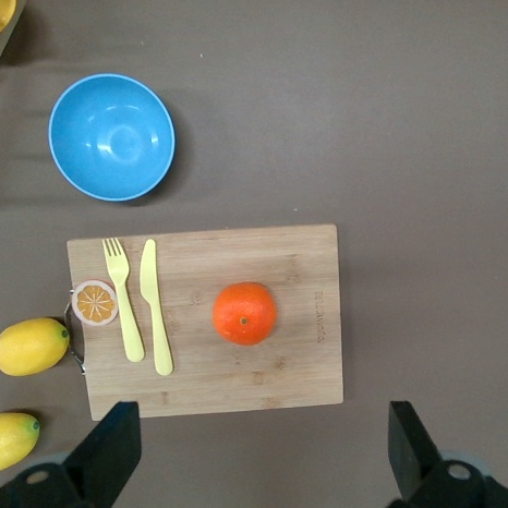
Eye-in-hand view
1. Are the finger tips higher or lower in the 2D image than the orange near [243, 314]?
lower
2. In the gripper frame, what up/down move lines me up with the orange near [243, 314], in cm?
down by 3.6
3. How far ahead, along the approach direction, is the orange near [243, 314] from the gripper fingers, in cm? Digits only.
30.8
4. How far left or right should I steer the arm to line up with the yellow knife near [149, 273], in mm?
left by 165
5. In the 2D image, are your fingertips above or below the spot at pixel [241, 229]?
below
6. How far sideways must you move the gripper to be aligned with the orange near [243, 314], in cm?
left by 4.5
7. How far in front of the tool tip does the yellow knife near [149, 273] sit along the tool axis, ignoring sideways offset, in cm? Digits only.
35.6
